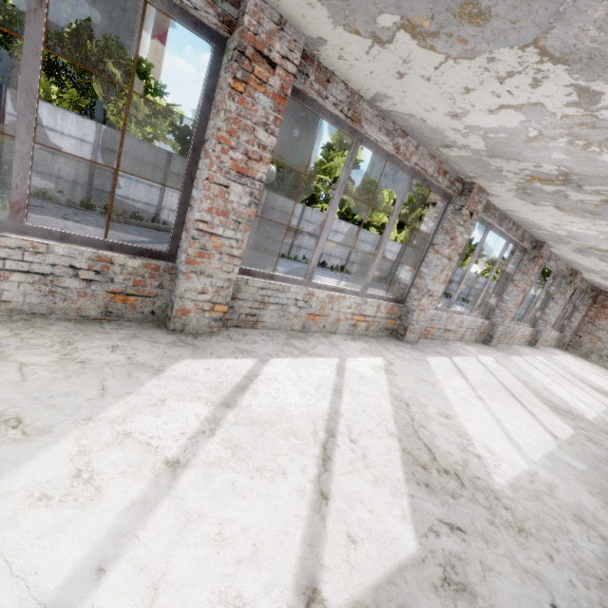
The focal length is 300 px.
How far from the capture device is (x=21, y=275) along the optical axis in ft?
8.55

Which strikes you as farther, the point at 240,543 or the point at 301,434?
the point at 301,434

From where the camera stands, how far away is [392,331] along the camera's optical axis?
6160 millimetres

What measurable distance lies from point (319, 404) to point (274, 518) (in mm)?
1326

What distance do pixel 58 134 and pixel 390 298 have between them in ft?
51.4

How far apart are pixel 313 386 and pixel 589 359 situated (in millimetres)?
17339

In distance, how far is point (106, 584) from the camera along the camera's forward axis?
123 centimetres

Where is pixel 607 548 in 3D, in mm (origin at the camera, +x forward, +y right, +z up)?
(2439, 2436, -1963)

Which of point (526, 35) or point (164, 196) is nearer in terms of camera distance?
point (526, 35)

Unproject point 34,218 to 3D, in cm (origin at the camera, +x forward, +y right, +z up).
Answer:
(988, -875, 279)

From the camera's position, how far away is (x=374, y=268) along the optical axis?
5.26 meters

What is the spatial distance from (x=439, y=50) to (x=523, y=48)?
606 millimetres

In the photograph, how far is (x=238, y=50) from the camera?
265 cm

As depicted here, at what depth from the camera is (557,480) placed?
125 inches

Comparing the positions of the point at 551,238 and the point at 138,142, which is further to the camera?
the point at 138,142

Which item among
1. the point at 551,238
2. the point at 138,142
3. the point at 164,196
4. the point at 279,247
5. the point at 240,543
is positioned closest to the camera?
the point at 240,543

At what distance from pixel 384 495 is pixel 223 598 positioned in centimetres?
126

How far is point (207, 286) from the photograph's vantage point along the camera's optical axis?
336cm

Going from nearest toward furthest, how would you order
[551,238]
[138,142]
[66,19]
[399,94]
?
1. [399,94]
2. [551,238]
3. [138,142]
4. [66,19]

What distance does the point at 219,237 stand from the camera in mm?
3217

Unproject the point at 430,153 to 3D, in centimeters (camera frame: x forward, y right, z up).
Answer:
(472, 197, 234)

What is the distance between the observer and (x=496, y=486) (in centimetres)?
271

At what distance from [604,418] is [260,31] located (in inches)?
332
